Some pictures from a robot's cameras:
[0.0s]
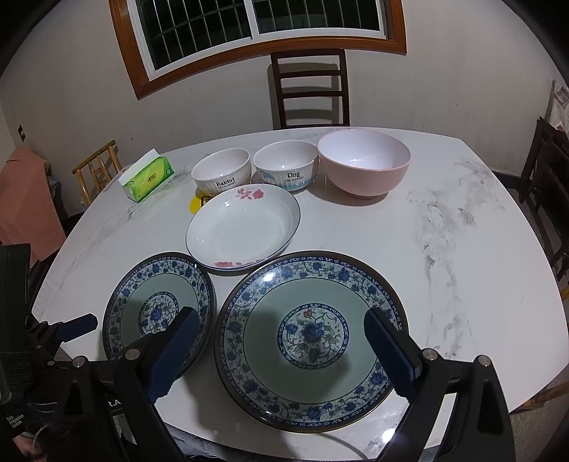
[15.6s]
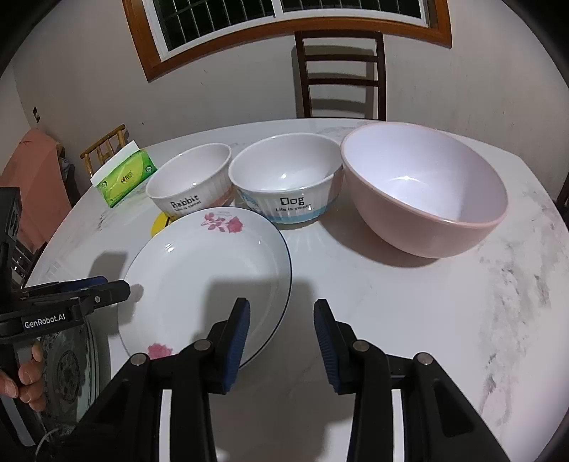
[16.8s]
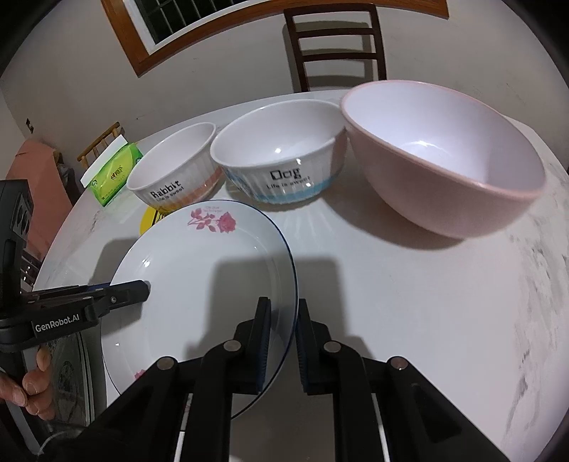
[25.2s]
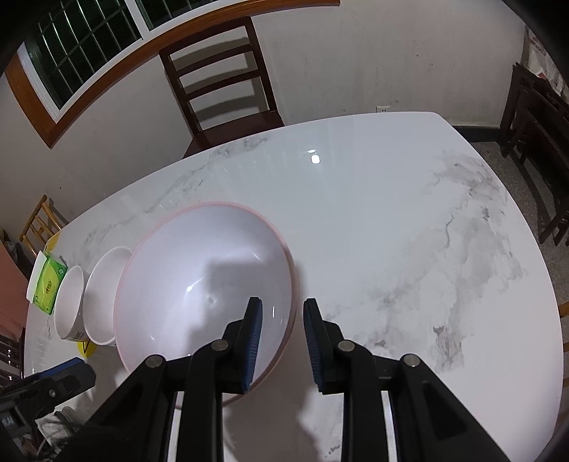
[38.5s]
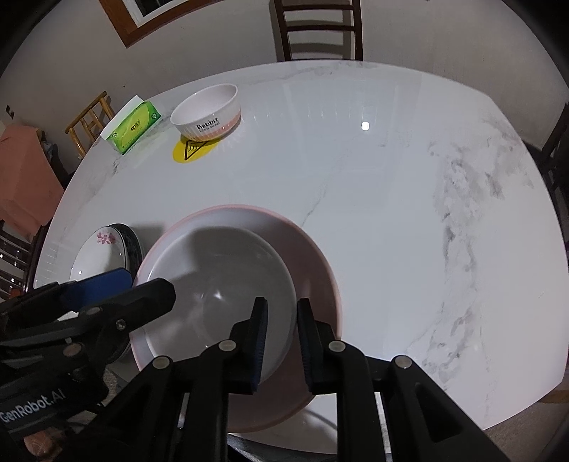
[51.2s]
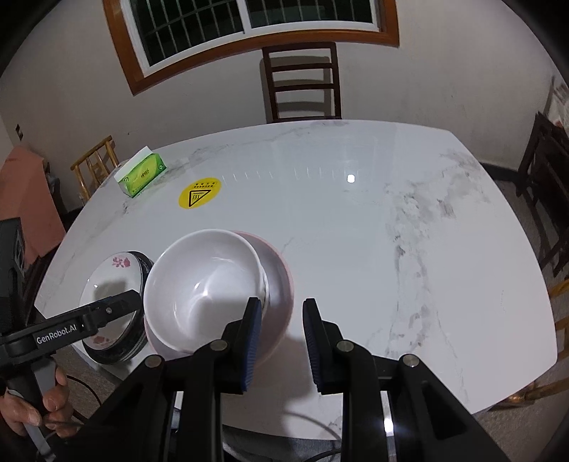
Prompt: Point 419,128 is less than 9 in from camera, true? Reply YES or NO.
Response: NO.

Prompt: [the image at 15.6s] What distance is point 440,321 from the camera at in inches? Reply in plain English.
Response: The camera sees point 440,321 at a depth of 5 in.

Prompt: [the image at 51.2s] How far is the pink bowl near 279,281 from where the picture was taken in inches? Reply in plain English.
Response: The depth of the pink bowl near 279,281 is 7 in.

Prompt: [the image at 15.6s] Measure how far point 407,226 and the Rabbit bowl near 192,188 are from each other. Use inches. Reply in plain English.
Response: Between point 407,226 and the Rabbit bowl near 192,188, the distance is 7 in.

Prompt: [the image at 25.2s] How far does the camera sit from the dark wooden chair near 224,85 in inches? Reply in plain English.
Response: From the lens, the dark wooden chair near 224,85 is about 24 in away.

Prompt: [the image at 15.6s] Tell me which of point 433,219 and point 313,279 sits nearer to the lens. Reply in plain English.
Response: Looking at point 433,219 and point 313,279, what sits nearer the lens is point 433,219.

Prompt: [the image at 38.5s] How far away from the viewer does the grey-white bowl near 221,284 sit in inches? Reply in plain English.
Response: Along the camera's viewing axis, the grey-white bowl near 221,284 is 7 in out.

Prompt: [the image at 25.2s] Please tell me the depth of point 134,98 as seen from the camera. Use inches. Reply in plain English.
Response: The depth of point 134,98 is 24 in.

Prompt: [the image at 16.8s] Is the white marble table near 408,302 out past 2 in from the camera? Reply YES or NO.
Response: YES.

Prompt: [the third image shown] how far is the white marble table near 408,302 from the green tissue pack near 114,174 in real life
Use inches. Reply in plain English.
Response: The actual distance between the green tissue pack near 114,174 and the white marble table near 408,302 is close to 19 in.

